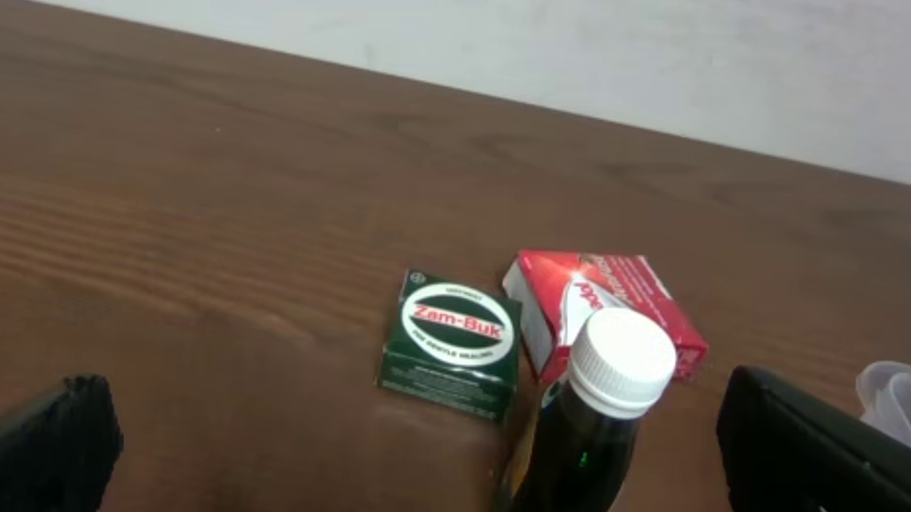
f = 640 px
The estimated width of the green Zam-Buk box at (452,346) is 2.3 inches.
